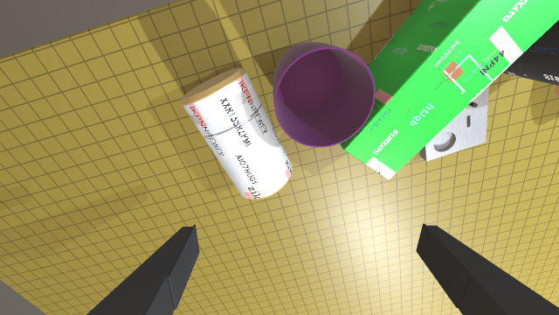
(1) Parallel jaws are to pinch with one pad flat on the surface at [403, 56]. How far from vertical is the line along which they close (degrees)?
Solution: 90
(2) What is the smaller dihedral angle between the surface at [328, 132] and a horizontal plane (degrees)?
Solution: 89
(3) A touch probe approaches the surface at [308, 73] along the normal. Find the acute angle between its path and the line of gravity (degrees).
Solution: 0
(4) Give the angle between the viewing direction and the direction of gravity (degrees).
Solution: 29
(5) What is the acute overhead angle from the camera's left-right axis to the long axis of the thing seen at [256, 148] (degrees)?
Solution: 66
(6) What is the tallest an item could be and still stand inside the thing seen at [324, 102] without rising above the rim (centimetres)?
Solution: 8
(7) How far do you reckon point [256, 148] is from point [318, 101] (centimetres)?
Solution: 9
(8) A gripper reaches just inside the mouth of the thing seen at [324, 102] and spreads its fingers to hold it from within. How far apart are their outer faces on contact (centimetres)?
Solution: 8
